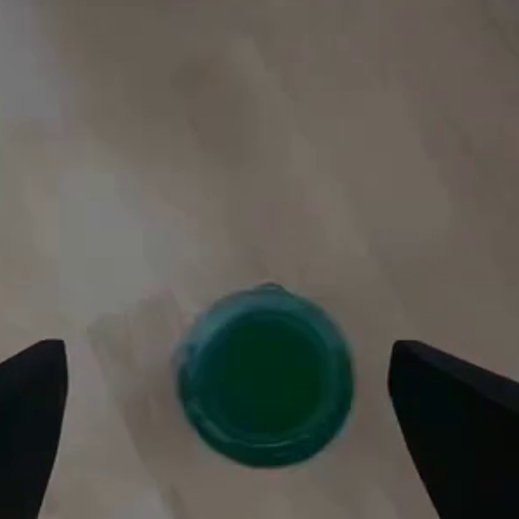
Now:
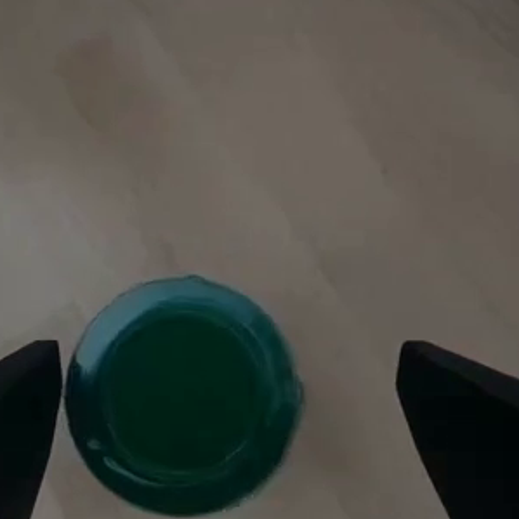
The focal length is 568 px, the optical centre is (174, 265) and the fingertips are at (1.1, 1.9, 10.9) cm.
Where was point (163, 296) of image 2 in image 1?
[254, 303]
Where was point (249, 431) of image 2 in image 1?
[314, 409]
